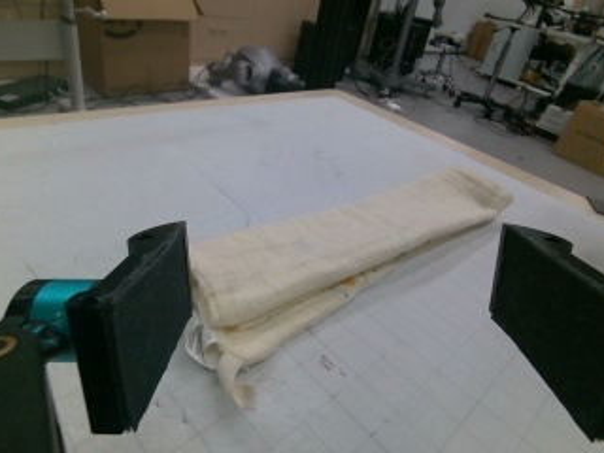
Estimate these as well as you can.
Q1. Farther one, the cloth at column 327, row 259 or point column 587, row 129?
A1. point column 587, row 129

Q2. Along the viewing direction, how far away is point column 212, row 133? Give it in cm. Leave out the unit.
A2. 43.3

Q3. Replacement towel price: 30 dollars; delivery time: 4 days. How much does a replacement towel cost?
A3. A replacement towel costs 30 dollars.

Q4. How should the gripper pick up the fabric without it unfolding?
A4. Pinch all the layers together and lift slowly.

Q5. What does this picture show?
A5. A folded cream-coloured cloth lies on a white table between two black gripper fingers, with a cluttered workspace behind.

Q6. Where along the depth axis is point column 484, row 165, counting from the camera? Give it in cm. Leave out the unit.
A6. 54.2

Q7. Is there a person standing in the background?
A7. No, nobody is visible.

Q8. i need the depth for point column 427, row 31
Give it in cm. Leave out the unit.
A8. 380.2

